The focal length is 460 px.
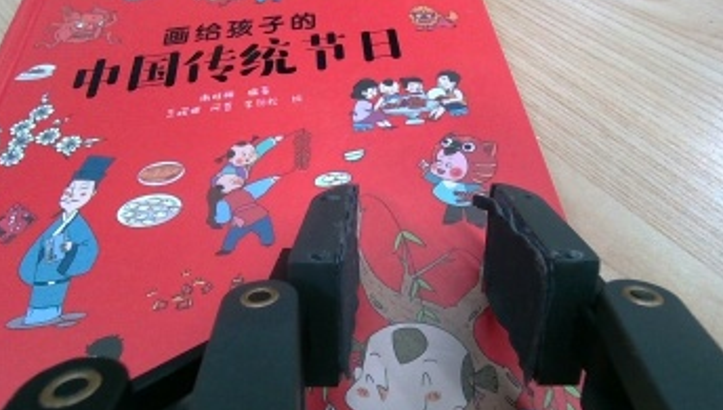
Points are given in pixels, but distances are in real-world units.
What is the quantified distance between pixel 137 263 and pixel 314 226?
65mm

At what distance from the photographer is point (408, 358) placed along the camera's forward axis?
0.101m

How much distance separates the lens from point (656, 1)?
172 millimetres

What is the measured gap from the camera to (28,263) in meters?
0.121

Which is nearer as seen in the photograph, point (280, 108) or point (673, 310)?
point (673, 310)

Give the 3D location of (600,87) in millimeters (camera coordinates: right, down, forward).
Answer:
(82, -40, 151)

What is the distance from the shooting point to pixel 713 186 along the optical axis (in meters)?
0.129

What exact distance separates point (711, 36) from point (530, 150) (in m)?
0.099

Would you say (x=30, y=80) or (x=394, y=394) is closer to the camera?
(x=394, y=394)

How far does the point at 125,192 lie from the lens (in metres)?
0.130

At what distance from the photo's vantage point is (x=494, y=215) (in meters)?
0.083

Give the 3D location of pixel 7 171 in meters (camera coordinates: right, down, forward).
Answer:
(-0.103, -0.010, 0.138)

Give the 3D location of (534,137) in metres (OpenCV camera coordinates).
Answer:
(0.050, -0.020, 0.130)

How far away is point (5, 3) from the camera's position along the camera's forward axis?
0.201 meters

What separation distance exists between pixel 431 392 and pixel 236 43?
0.422ft

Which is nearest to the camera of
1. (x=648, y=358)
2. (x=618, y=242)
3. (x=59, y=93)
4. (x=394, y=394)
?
(x=648, y=358)

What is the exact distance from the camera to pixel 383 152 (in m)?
0.131

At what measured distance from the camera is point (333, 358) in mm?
72

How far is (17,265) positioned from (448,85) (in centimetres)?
12.9

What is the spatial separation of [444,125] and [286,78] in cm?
5.4

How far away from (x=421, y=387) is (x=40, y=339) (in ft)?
0.291

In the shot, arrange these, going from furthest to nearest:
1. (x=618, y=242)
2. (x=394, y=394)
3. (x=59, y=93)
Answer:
(x=59, y=93)
(x=618, y=242)
(x=394, y=394)
